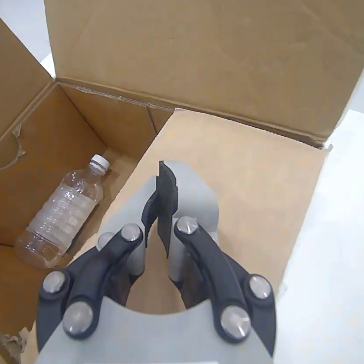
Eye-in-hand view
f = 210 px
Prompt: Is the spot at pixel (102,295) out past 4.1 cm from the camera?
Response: yes

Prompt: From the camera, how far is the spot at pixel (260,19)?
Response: 12.8 cm

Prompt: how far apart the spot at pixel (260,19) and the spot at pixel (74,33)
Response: 18.7 cm

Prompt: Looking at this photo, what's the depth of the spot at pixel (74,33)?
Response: 20.0 cm

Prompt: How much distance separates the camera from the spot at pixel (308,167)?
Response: 14.2 cm

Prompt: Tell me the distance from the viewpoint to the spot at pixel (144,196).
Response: 10.8 cm

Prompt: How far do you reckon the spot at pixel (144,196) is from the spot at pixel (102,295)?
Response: 5.3 cm

